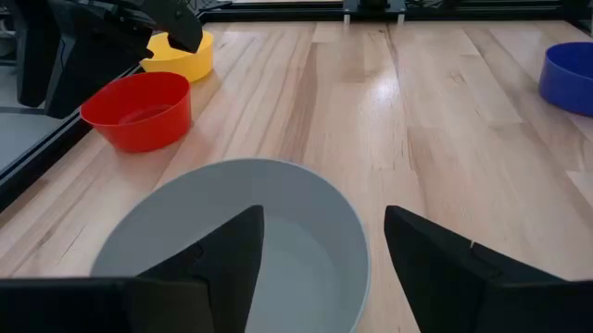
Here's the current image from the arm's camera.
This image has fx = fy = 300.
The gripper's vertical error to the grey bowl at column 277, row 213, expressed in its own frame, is 6.0 centimetres down.
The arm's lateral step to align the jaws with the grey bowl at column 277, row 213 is 2.8 centimetres to the left.
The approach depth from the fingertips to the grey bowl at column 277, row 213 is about 11.9 centimetres.
